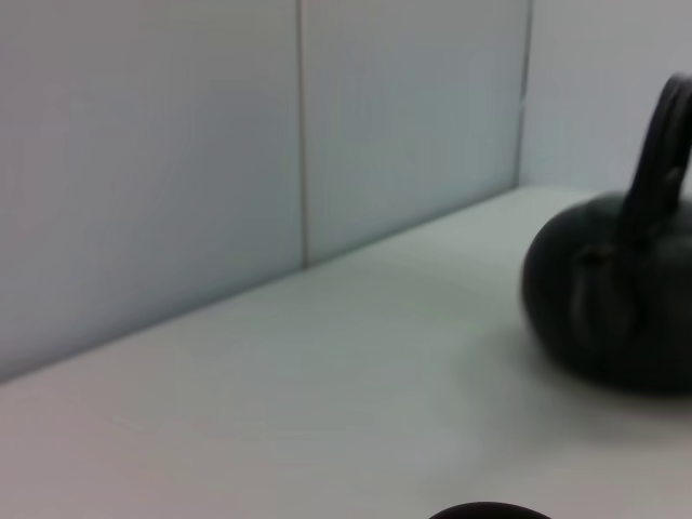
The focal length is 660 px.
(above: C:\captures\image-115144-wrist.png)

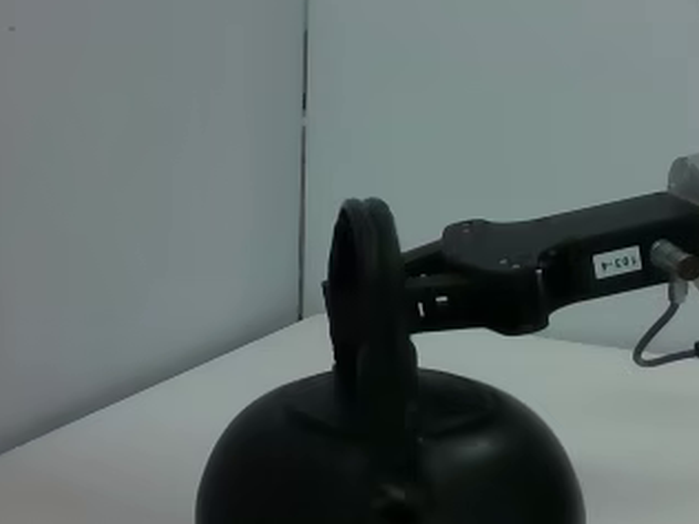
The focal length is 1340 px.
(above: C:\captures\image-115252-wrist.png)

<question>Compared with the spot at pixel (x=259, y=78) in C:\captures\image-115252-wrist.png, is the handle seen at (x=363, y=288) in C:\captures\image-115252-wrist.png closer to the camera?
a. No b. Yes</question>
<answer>b</answer>
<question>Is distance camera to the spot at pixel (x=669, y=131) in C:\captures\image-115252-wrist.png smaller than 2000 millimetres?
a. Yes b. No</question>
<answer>a</answer>
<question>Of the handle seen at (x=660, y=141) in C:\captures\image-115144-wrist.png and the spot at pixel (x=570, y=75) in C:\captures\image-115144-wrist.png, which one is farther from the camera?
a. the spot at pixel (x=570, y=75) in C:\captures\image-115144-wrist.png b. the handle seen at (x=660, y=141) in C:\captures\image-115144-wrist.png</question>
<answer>a</answer>
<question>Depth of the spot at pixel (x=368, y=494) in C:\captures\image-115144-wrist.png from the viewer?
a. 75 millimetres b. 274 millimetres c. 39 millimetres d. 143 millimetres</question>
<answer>b</answer>
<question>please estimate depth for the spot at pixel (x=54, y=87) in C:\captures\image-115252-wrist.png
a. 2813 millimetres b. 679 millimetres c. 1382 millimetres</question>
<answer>b</answer>
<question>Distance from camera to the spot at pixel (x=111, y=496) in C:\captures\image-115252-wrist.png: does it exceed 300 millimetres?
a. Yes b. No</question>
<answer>a</answer>
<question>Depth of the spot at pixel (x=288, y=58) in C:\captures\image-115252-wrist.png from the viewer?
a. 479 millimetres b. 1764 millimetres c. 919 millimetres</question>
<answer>c</answer>
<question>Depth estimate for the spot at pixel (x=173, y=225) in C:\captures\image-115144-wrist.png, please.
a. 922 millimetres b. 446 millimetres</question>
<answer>b</answer>
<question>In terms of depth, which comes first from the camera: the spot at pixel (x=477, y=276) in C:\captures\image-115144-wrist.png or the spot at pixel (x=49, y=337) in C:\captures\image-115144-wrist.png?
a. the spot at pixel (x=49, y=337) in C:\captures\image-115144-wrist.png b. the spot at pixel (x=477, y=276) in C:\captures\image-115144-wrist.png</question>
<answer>a</answer>
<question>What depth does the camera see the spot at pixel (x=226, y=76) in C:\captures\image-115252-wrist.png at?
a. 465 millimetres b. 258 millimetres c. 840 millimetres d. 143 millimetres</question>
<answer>c</answer>
